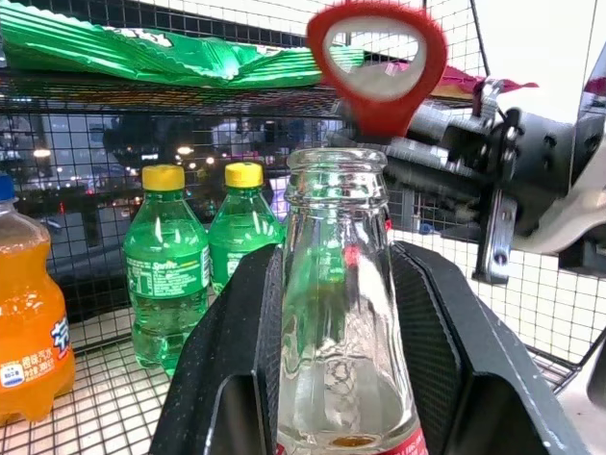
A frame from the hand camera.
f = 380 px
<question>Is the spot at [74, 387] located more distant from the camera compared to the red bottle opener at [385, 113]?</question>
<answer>Yes.</answer>
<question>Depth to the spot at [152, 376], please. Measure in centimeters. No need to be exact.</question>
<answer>Approximately 30 centimeters.</answer>
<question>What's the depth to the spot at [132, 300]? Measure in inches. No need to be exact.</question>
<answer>Approximately 12 inches.</answer>
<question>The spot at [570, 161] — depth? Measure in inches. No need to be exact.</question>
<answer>Approximately 5 inches.</answer>
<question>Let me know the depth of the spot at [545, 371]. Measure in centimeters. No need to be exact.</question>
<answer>Approximately 28 centimeters.</answer>
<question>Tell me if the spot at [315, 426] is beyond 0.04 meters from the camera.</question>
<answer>Yes.</answer>
